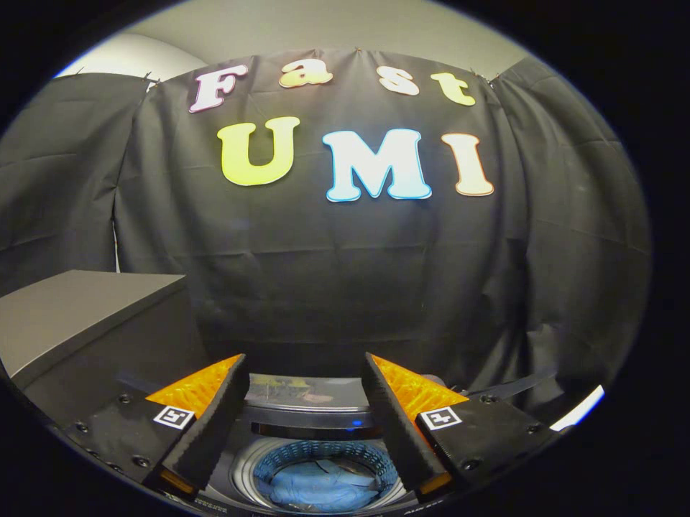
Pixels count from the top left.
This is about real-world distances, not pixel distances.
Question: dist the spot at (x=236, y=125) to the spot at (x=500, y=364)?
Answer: The straight-line distance between the spot at (x=236, y=125) and the spot at (x=500, y=364) is 158 cm.

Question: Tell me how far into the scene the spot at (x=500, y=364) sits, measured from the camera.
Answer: From where the picture was taken, the spot at (x=500, y=364) is about 77 cm away.

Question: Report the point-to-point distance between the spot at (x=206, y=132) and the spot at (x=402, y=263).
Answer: The estimated distance from the spot at (x=402, y=263) to the spot at (x=206, y=132) is 95 cm.

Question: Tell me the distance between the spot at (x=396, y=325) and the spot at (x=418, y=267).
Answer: The distance from the spot at (x=396, y=325) to the spot at (x=418, y=267) is 25 cm.

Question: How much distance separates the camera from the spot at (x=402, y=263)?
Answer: The spot at (x=402, y=263) sits 77 cm from the camera.

